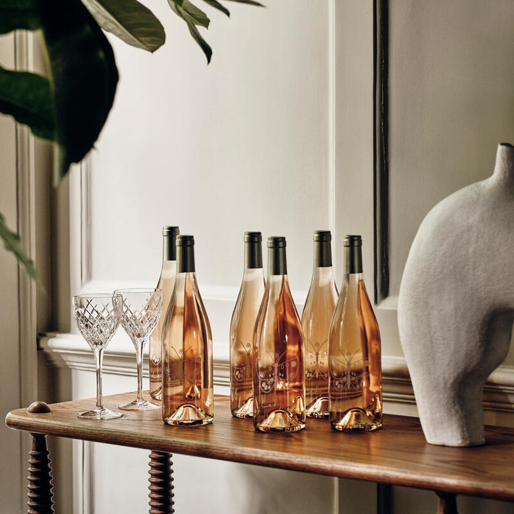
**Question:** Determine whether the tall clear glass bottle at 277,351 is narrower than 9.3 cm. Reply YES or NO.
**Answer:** YES

